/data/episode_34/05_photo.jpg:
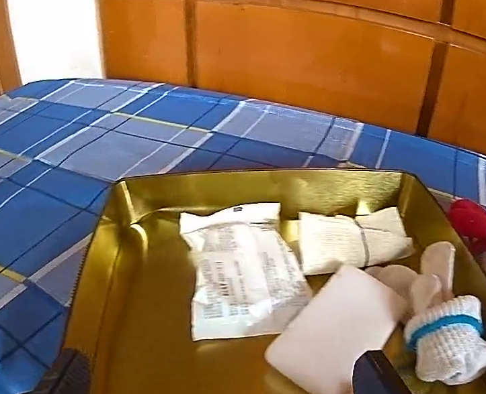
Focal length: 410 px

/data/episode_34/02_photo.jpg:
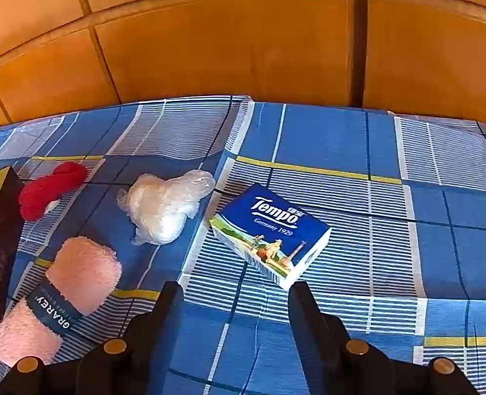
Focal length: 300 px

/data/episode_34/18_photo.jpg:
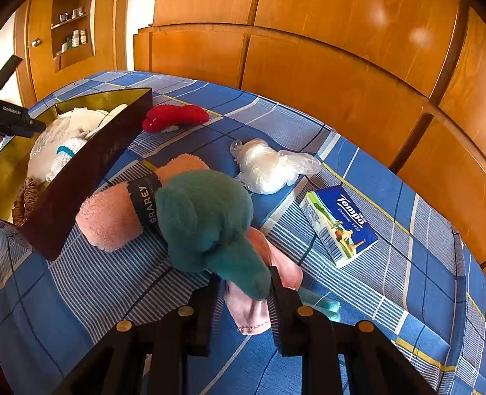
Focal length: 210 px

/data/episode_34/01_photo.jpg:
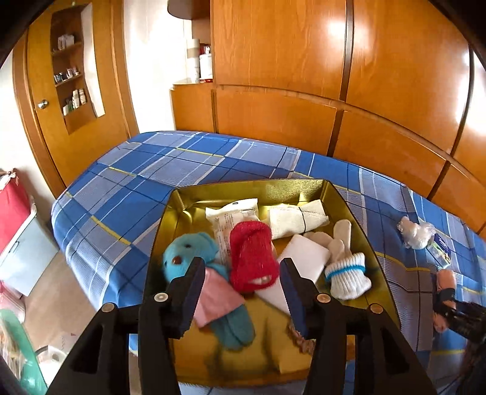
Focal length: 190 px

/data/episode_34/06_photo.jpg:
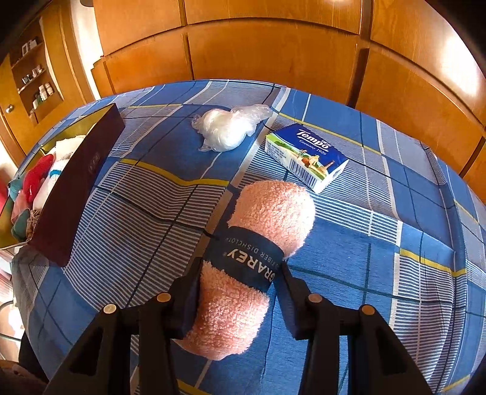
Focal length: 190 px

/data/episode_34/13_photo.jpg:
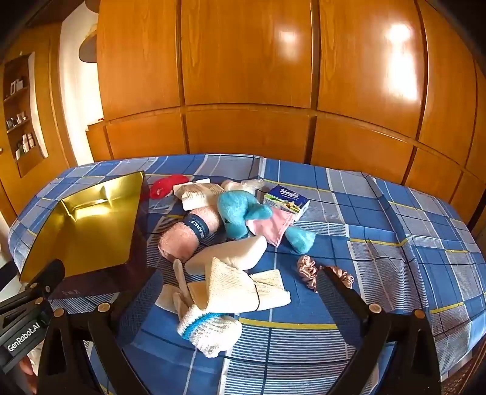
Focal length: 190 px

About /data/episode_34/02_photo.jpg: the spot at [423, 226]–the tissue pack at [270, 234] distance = 0.137 m.
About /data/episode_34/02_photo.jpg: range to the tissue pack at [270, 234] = 0.203 m.
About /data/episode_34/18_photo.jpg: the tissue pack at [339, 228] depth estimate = 0.160 m.
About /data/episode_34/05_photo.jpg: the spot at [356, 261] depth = 0.309 m.
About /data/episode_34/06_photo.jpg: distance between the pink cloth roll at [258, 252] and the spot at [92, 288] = 0.147 m.
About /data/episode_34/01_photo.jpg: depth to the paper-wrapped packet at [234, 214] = 0.268 m.
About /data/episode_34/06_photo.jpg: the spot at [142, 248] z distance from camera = 0.138 m.
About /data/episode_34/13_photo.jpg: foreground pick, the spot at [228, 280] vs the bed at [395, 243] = The spot at [228, 280].
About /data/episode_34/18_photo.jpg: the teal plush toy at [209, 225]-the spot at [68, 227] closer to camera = The teal plush toy at [209, 225].
